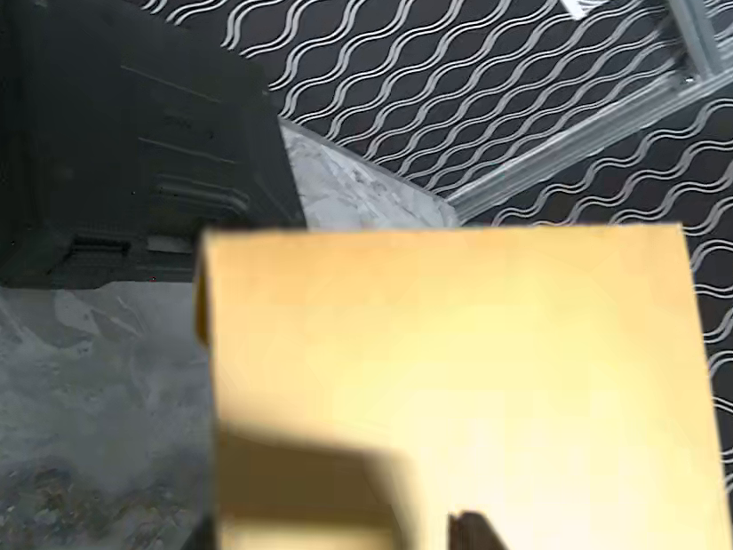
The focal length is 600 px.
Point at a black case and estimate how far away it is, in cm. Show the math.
Pixel: (128, 142)
Opposite edges: (123, 1), (146, 279)
Size in pixels = √((146 − 123)² + (279 − 1)²) = 279 px
Physical size ≈ 18.3 cm
Distance from the camera = focal length × physical size / size in pixels = 600 × 18.3 / 279 = 39.4 cm
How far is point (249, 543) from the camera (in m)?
0.084
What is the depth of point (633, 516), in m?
0.101
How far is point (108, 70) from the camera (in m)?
0.377
